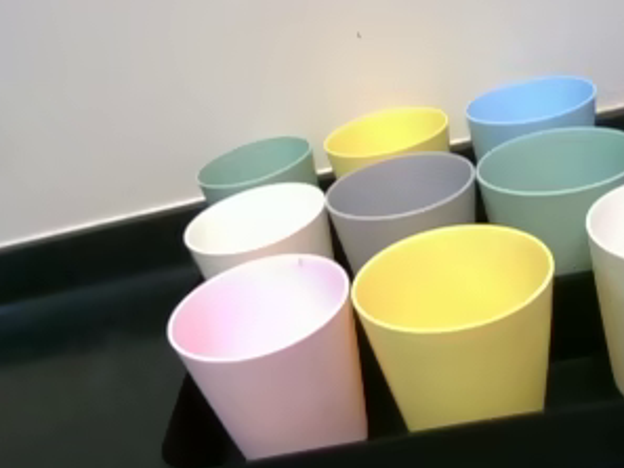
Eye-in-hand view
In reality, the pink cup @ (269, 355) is 67 millimeters wide.
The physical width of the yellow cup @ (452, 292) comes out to 66 millimeters.
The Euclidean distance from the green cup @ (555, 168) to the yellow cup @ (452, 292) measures 118 millimeters.
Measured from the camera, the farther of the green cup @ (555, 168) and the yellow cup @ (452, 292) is the green cup.
